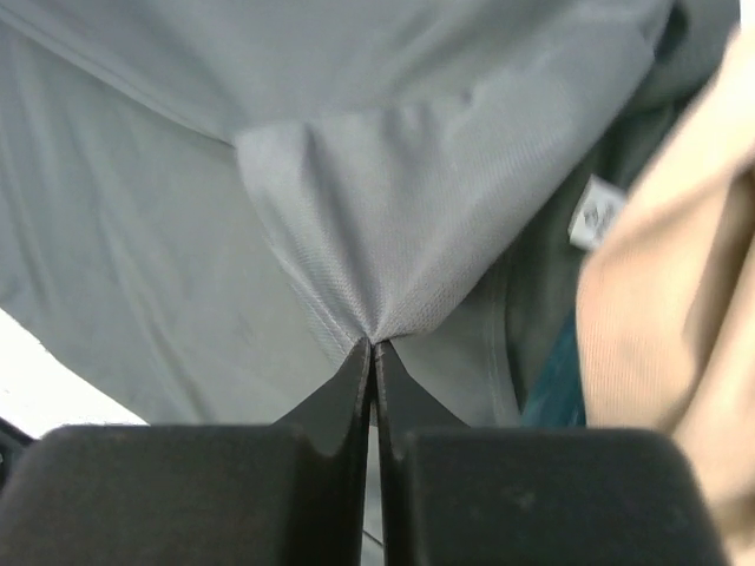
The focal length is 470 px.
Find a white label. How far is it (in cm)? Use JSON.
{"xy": [602, 203], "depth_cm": 20.4}
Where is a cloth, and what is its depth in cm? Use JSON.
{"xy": [667, 288], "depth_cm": 10.3}
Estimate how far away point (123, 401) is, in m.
0.346
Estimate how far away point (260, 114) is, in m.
0.275
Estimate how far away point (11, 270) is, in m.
0.393
